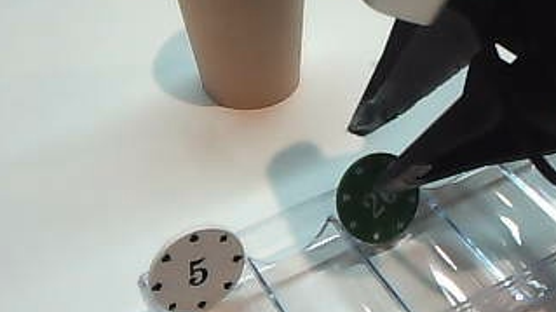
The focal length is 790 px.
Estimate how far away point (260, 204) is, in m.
0.35
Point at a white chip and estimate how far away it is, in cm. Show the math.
Location: (196, 272)
Endpoints: (151, 294), (243, 248)
Span in the image = √((243 - 151)² + (294 - 248)²) = 103 px
Actual span ≈ 3.8 cm
Depth = focal length · actual span / span in the image = 790 · 3.8 / 103 = 29.1 cm
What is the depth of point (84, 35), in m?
0.46
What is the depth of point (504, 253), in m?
0.33
